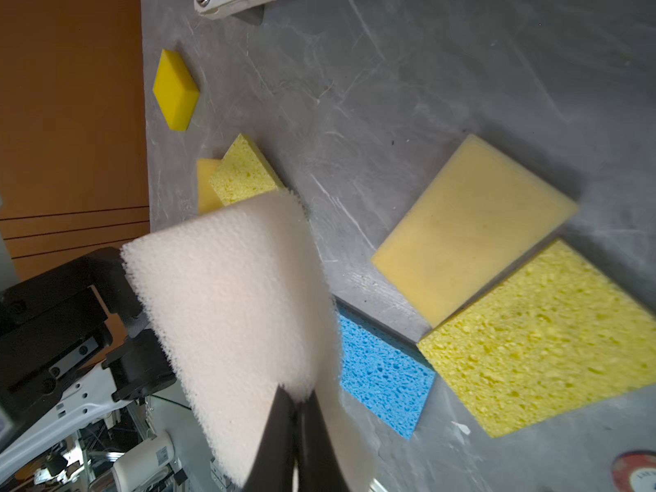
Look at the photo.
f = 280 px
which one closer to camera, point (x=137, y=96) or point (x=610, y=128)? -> point (x=610, y=128)
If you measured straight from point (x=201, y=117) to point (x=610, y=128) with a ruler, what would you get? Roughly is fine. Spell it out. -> forty-three centimetres
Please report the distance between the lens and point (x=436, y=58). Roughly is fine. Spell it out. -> twenty-one centimetres
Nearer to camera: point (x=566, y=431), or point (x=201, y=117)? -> point (x=566, y=431)
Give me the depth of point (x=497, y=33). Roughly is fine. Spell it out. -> nineteen centimetres
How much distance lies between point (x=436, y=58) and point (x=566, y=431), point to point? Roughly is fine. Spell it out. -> twenty-six centimetres
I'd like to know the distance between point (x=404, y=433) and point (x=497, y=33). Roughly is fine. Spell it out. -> thirty centimetres
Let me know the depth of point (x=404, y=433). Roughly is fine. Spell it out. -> twenty-six centimetres
